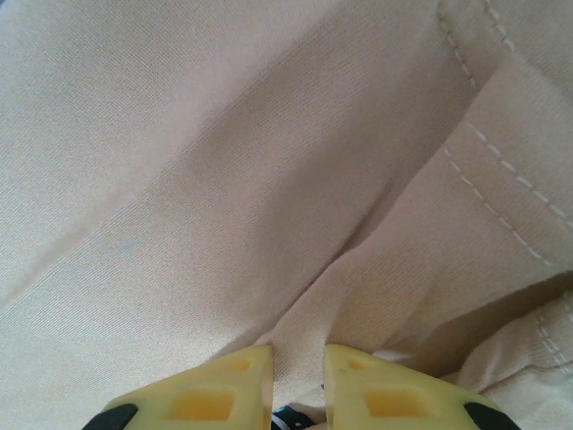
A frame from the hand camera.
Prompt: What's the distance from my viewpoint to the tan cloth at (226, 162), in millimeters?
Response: Estimated at 88 millimeters.

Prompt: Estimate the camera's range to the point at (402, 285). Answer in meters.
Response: It's roughly 0.08 meters from the lens.

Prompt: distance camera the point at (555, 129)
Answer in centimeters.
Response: Its depth is about 6 centimeters.

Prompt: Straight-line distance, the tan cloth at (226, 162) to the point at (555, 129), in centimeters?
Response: I'd say 6 centimeters.

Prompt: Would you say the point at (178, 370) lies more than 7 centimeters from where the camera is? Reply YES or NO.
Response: YES

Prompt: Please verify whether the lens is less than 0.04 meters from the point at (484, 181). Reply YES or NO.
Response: NO

